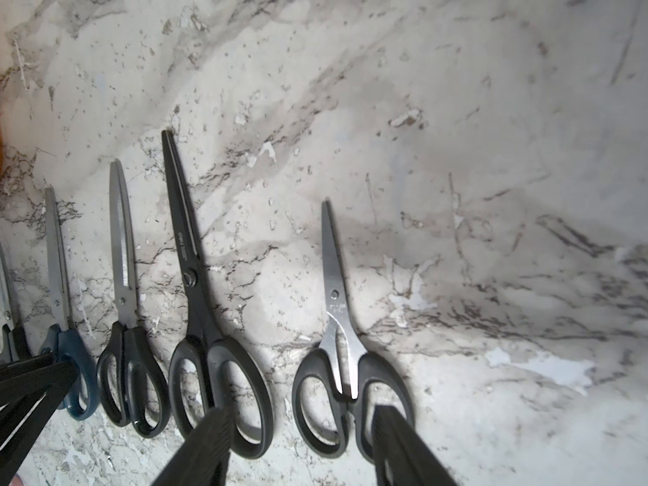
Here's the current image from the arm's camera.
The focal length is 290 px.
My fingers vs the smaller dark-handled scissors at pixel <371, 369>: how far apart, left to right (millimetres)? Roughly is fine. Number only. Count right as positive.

34

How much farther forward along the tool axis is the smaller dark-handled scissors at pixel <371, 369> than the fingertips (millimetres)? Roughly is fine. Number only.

35

